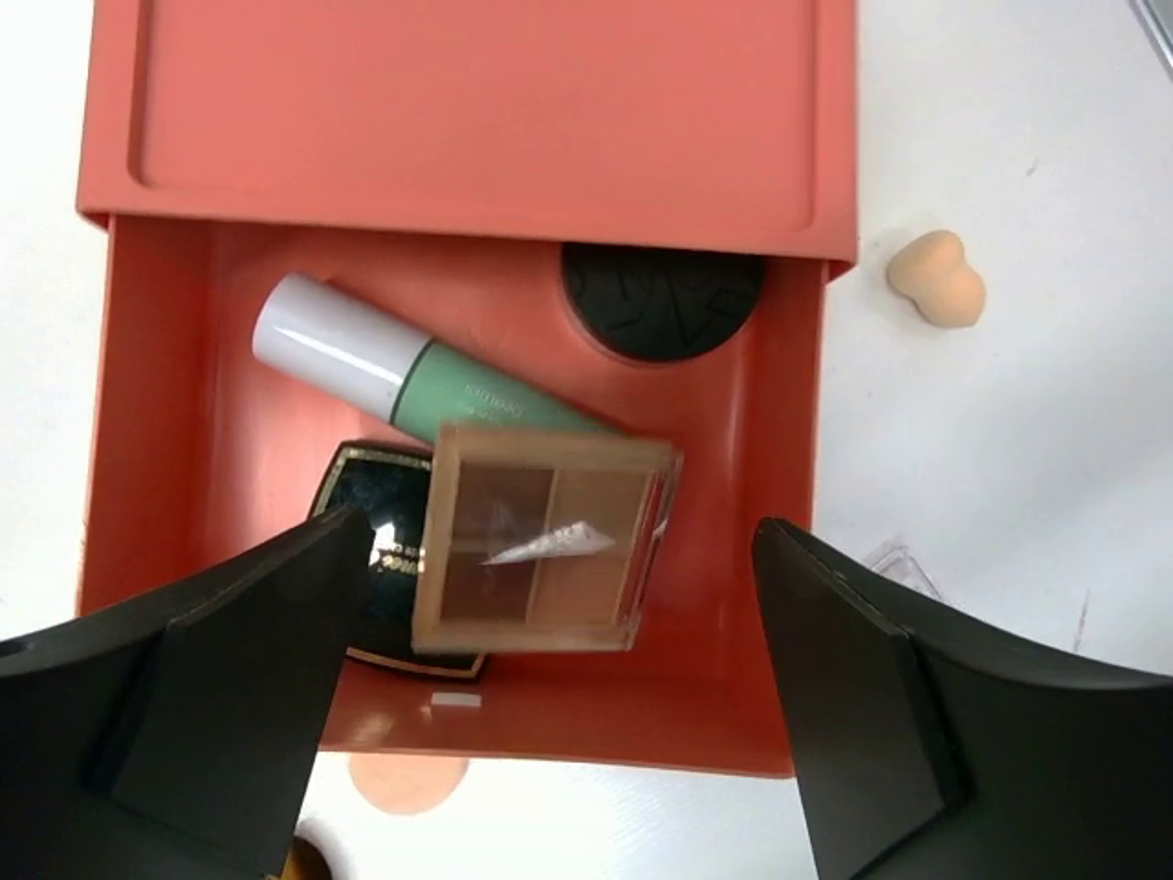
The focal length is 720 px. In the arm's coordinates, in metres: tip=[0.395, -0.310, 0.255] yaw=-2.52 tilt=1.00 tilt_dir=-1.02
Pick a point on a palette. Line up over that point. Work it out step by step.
Palette: pixel (543, 530)
Going straight down, the gripper lands at: (545, 526)
Gap right in the picture ~ -0.001 m
Gap up in the picture ~ -0.001 m
Picture right, in the arm's axes = (cos(yaw), sin(yaw)) = (cos(-2.52), sin(-2.52)) = (-0.813, -0.582)
Picture up, in the arm's axes = (-sin(yaw), cos(yaw)) = (0.582, -0.813)
Move = gap right * picture right + gap up * picture up = -0.001 * (-0.813, -0.582) + (-0.001) * (0.582, -0.813) = (0.000, 0.001) m
New position = tip + move = (0.395, -0.310) + (0.000, 0.001) = (0.395, -0.309) m
Length of the move = sqrt(0.000**2 + 0.001**2) = 0.001 m
Lined up before moving (within 0.02 m)? 0.001 < 0.02, so yes
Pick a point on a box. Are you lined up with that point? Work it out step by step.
Box: pixel (250, 165)
Going straight down, the gripper lands at: (545, 526)
Gap right in the picture ~ -0.071 m
Gap up in the picture ~ 0.081 m
Picture right, in the arm's axes = (cos(yaw), sin(yaw)) = (cos(-2.52), sin(-2.52)) = (-0.813, -0.582)
Picture up, in the arm's axes = (-sin(yaw), cos(yaw)) = (0.582, -0.813)
Move = gap right * picture right + gap up * picture up = -0.071 * (-0.813, -0.582) + 0.081 * (0.582, -0.813) = (0.105, -0.025) m
New position = tip + move = (0.395, -0.310) + (0.105, -0.025) = (0.500, -0.335) m
Length of the move = sqrt(0.105**2 + (-0.025)**2) = 0.108 m
Lined up (within 0.02 m)? 0.108 >= 0.02, so no
